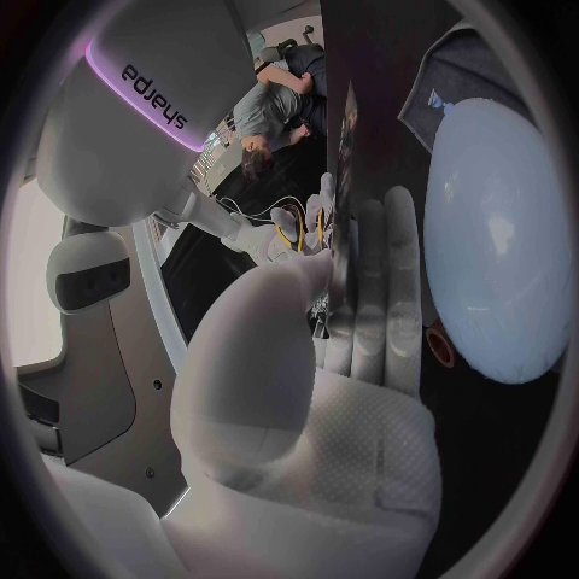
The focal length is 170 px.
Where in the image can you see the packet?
(341,180)

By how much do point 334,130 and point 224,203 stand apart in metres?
1.35

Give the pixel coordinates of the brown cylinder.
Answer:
(442,350)

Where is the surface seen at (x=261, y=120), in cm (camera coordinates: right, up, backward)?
(-18.3, 81.0, -74.3)

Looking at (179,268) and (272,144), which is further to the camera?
(179,268)

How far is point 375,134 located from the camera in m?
0.24

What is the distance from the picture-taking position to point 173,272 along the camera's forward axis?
5.379 feet

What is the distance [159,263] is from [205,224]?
198.1 centimetres

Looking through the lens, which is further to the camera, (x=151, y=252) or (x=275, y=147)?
(x=151, y=252)

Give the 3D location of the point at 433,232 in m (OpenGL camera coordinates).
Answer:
(0.113, 0.038, -0.097)

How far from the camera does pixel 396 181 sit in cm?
27.4

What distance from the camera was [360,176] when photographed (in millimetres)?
400

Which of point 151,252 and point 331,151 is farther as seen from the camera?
point 151,252

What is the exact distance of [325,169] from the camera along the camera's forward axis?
125.6 centimetres

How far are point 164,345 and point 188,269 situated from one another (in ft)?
2.30

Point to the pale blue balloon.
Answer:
(495, 240)

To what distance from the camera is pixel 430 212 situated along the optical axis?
100mm

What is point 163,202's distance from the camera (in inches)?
9.80

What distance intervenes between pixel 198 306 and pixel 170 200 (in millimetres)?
1466

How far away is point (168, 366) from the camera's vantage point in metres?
1.23
